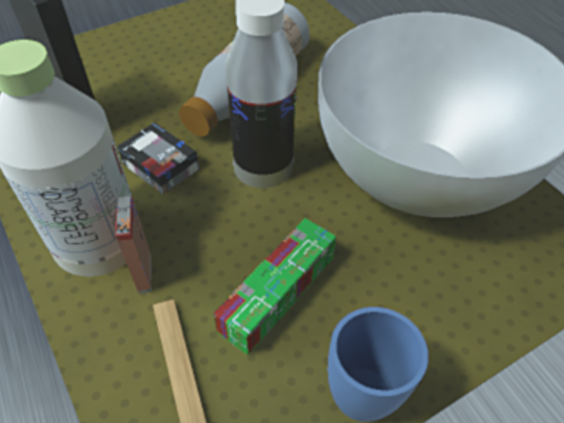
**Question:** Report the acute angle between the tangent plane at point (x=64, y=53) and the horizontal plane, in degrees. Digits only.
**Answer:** 90

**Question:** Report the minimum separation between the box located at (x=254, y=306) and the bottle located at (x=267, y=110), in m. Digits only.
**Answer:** 0.06

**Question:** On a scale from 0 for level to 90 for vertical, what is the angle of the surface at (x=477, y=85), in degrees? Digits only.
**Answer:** 62

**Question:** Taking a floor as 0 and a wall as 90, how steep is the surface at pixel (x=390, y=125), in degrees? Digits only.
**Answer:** 40

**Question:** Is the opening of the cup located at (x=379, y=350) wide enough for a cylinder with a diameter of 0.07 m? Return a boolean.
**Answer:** False

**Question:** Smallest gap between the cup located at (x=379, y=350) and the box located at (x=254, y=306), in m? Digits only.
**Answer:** 0.05

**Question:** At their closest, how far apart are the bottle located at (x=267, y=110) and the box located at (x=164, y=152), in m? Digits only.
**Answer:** 0.03

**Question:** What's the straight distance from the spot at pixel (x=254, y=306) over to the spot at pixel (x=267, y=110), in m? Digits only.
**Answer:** 0.14

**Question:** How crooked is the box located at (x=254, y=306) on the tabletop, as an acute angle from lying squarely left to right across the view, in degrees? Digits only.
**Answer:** 53

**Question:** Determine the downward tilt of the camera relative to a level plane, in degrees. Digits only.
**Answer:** 50

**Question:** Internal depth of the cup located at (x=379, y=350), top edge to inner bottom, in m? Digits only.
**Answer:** 0.06

